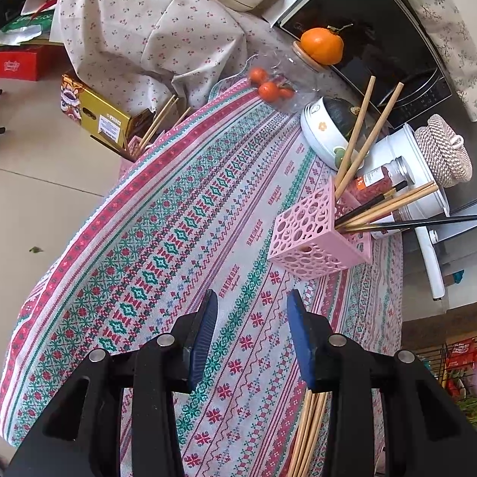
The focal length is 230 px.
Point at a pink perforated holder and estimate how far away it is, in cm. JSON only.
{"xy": [312, 234], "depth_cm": 22.2}
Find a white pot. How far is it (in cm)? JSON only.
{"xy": [414, 170], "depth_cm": 37.2}
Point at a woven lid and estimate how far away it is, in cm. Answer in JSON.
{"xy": [442, 151], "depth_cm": 31.1}
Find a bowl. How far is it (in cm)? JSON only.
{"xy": [325, 132], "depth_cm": 37.6}
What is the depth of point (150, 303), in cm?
18.3
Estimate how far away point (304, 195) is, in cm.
36.3
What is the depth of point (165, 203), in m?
0.22
